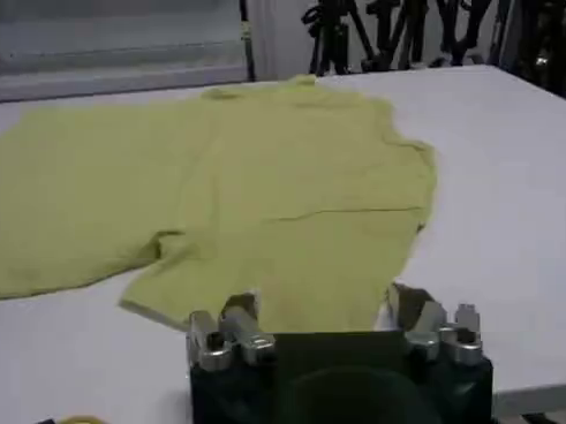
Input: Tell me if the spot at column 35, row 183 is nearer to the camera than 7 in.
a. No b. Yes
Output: a. No
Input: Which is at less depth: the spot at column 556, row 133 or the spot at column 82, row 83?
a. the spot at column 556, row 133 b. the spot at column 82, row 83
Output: a. the spot at column 556, row 133
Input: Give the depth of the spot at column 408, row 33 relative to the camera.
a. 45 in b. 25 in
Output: a. 45 in
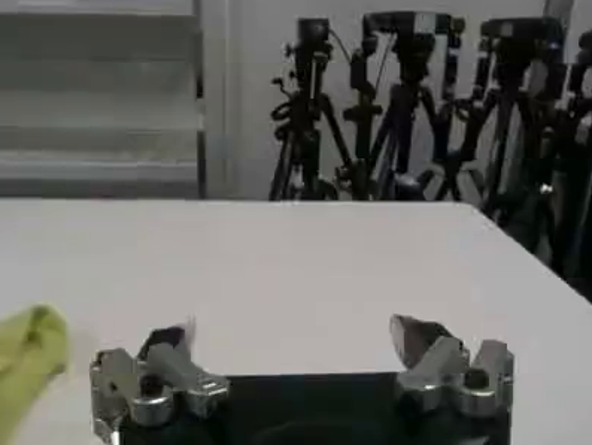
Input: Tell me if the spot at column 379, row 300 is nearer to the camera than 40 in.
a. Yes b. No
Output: a. Yes
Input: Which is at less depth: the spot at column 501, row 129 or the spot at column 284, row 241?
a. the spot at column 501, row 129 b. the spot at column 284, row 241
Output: b. the spot at column 284, row 241
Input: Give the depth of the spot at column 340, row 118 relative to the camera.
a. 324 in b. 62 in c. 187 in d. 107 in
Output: b. 62 in
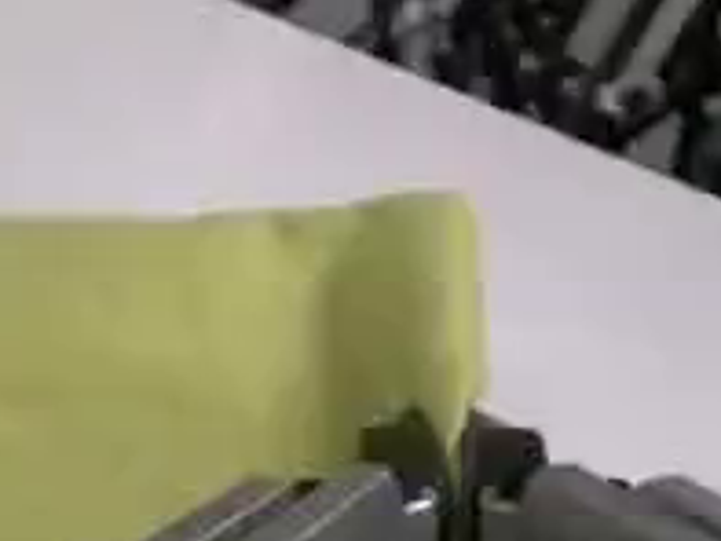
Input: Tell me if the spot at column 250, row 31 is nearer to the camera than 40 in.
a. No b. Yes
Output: b. Yes
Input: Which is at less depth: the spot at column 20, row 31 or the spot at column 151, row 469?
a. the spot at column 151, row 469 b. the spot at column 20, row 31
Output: a. the spot at column 151, row 469
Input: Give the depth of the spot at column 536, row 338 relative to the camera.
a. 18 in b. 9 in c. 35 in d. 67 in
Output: a. 18 in
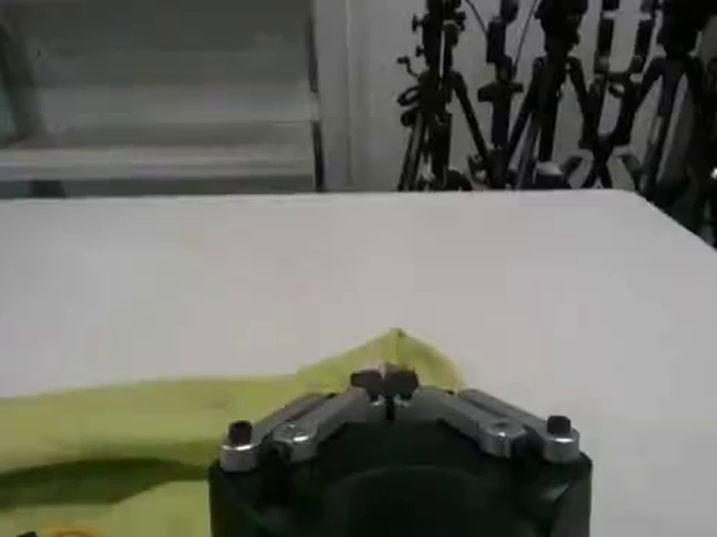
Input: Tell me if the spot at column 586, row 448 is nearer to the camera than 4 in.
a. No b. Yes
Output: a. No
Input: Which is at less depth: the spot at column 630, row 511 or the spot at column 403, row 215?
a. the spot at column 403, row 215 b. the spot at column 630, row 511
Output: b. the spot at column 630, row 511
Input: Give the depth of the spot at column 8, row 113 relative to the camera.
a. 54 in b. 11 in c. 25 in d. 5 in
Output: a. 54 in
